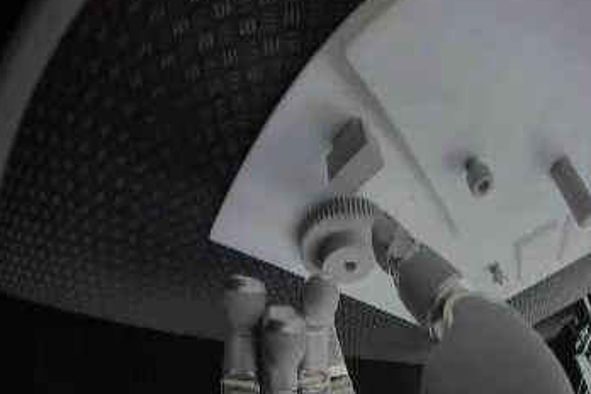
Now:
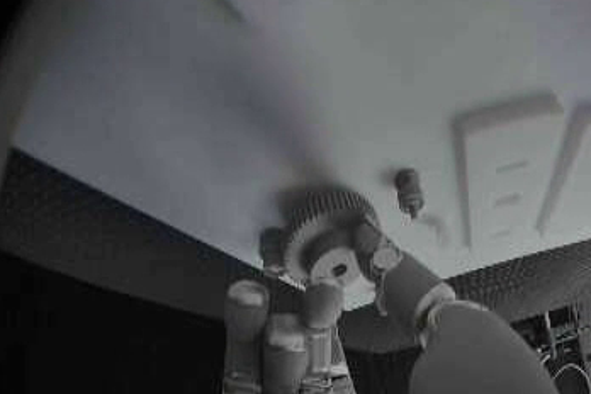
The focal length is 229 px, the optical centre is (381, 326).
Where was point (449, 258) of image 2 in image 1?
[509, 288]
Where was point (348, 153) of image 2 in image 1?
[473, 262]
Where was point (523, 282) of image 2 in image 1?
[556, 284]
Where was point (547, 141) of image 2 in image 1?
[555, 231]
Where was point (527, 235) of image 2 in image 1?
[552, 263]
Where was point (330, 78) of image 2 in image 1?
[475, 243]
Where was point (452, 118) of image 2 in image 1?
[515, 241]
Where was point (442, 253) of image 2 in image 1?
[505, 287]
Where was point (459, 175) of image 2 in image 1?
[516, 256]
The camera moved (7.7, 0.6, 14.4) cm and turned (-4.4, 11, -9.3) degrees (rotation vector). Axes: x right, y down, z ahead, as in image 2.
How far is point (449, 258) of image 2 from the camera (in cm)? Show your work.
Match in image 1: (509, 288)
Lens distortion: too large to triangulate
Depth by eye ≈ 20.7 cm
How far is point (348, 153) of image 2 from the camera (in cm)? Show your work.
Match in image 1: (473, 262)
Lens distortion: too large to triangulate
Depth by eye ≈ 9.5 cm
